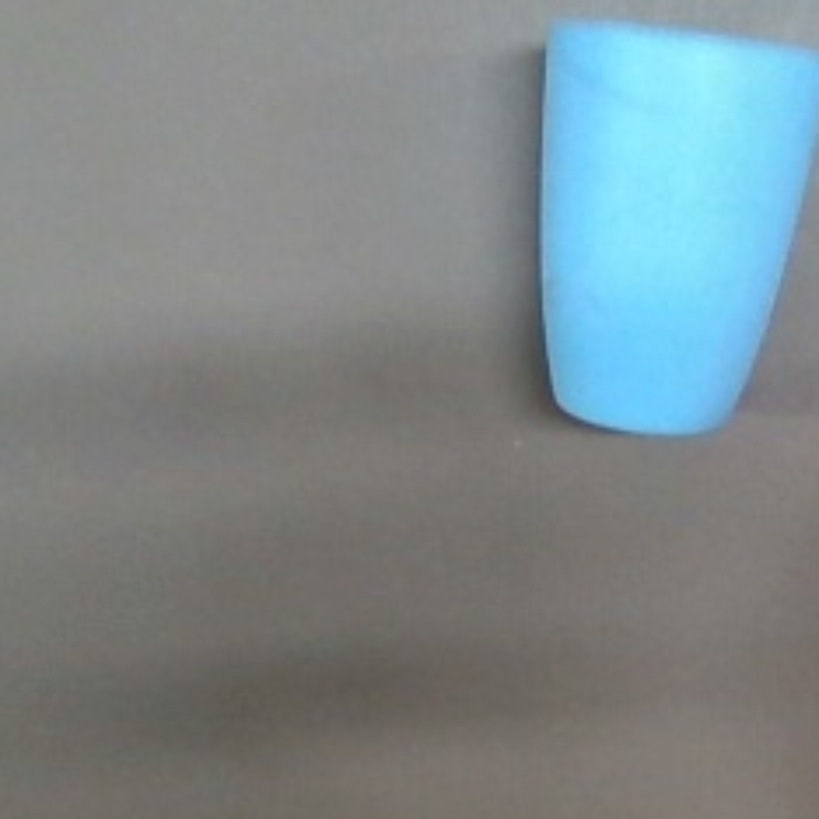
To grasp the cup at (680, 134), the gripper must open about 6.7 cm.
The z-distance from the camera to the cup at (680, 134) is 33.9 cm.
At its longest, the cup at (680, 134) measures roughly 10.5 cm.
